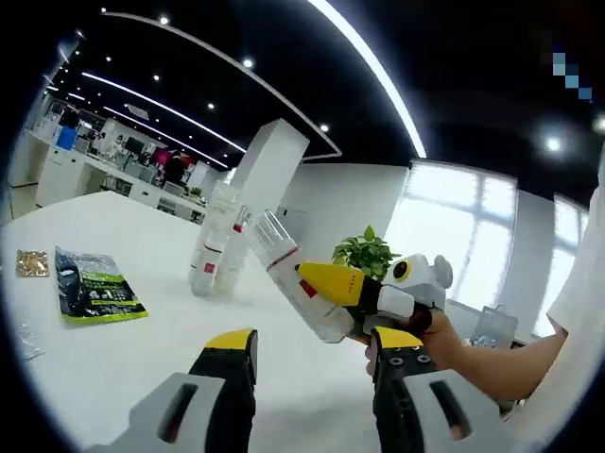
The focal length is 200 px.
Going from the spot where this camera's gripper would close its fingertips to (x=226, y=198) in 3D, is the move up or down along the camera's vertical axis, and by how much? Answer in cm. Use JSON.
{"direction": "up", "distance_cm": 11.7}

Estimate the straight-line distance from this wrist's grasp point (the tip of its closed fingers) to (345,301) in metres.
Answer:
0.028

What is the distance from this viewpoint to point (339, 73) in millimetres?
1670

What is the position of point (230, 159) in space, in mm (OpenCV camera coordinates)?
(-2169, -2111, 4733)

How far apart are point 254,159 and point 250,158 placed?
8.78 inches

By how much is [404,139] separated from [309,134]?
160.6 cm

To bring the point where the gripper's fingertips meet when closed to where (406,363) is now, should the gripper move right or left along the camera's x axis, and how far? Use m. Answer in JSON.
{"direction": "right", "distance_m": 0.044}

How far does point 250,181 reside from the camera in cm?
265.4

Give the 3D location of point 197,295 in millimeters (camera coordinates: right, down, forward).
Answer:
(-178, 89, 266)

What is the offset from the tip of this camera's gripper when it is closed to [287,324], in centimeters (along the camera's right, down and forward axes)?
(-3.9, 9.9, 20.2)

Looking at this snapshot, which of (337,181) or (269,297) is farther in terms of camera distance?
(337,181)

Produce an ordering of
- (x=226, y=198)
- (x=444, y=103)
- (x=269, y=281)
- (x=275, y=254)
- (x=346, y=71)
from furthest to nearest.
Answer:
(x=346, y=71), (x=444, y=103), (x=269, y=281), (x=226, y=198), (x=275, y=254)

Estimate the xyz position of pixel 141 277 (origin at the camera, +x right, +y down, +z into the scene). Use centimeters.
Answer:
(-24.9, 5.7, 20.9)

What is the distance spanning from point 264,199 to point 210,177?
3.111m

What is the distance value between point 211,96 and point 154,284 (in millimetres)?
4048

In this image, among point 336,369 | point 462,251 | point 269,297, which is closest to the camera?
point 336,369

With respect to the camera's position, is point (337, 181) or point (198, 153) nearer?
point (337, 181)

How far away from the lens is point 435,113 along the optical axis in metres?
1.596

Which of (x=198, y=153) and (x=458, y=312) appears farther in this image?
(x=198, y=153)

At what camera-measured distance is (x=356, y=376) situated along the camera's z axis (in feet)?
0.739

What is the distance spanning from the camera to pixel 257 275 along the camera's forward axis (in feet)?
1.839

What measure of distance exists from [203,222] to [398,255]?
108.1 centimetres

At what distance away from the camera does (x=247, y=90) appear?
2404 mm

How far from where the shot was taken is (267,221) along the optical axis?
15.8cm

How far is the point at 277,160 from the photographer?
9.290 feet

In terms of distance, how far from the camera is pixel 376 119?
221.5 centimetres

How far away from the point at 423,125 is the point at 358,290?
2.581 metres
